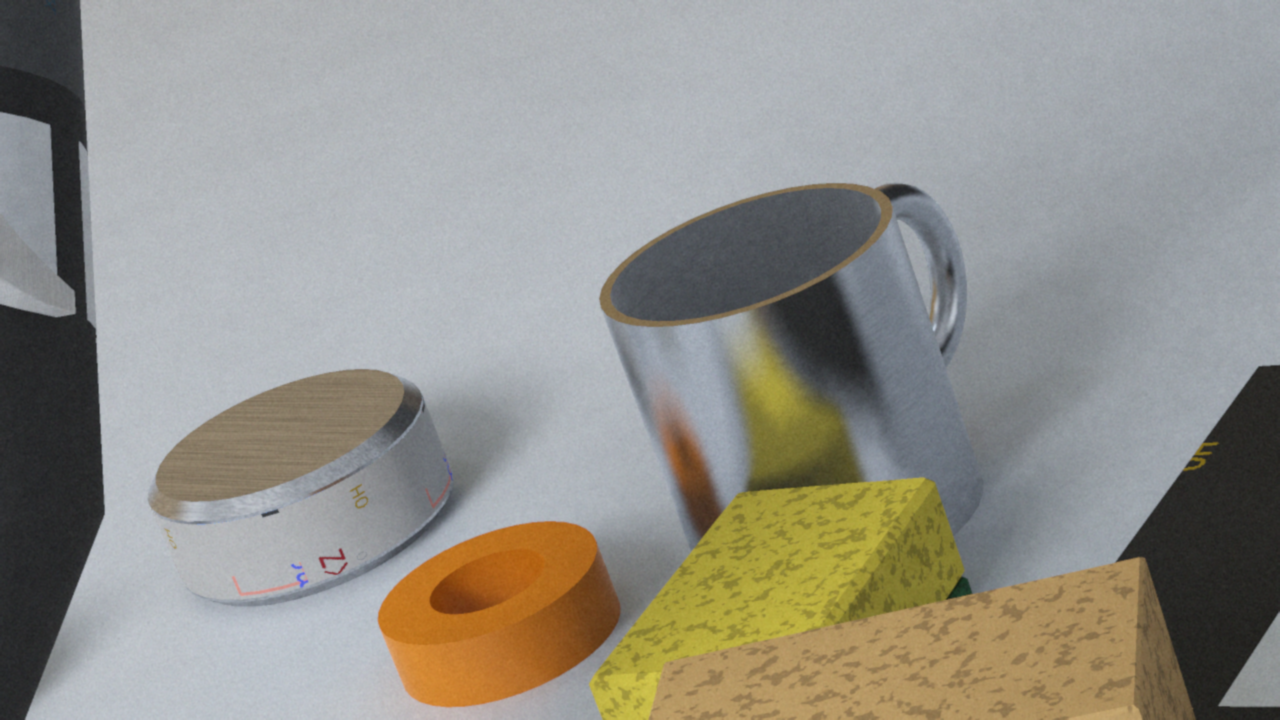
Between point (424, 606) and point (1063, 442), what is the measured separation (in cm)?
17.3

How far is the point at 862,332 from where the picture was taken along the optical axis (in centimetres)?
84.3

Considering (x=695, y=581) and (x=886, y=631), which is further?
(x=695, y=581)

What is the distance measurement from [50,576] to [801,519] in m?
0.231

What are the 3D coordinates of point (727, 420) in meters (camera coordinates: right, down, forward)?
(0.022, 0.015, 0.847)

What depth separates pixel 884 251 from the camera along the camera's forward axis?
0.849 metres

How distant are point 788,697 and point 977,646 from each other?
0.037m

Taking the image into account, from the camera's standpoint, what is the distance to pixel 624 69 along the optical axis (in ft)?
4.327

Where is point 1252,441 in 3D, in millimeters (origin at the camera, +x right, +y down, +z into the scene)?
(139, 18, 775)

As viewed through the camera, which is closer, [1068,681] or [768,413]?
[1068,681]

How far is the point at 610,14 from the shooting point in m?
1.393

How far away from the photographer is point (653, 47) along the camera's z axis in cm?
133.2

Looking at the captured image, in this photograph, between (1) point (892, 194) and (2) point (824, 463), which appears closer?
(2) point (824, 463)

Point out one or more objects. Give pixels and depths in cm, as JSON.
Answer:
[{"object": "mug", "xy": [799, 352], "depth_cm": 83.7}]

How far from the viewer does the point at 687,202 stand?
3.805ft

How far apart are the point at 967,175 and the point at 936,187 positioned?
1.1cm

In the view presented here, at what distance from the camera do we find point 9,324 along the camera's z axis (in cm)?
64.7

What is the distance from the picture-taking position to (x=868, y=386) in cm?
84.7
